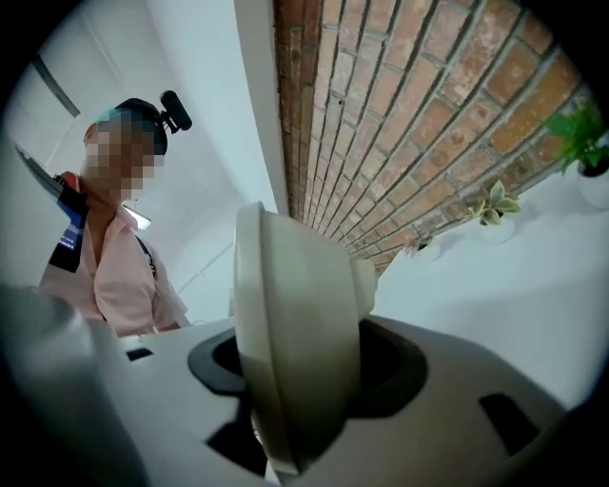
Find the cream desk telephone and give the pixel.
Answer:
(291,313)

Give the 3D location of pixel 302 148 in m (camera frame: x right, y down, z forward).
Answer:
(-0.003, -0.396, 0.556)

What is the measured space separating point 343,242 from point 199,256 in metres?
2.56

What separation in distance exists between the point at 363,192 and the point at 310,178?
0.31m

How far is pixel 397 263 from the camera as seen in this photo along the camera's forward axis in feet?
1.35

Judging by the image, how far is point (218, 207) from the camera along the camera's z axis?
2.48 meters

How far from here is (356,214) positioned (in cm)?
58.0

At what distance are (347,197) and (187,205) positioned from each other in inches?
108.94

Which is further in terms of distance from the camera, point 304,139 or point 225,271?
point 225,271

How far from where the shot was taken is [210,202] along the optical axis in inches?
97.41

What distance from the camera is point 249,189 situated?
1398 mm

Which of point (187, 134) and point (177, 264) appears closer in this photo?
point (187, 134)

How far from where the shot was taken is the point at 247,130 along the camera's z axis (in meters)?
0.49

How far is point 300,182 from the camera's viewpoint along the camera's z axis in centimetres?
78.4

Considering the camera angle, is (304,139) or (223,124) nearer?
(304,139)

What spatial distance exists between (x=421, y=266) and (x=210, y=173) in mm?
2807

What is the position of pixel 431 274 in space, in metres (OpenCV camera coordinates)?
(0.267, 0.070, 0.235)

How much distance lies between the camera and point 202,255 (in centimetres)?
227.2
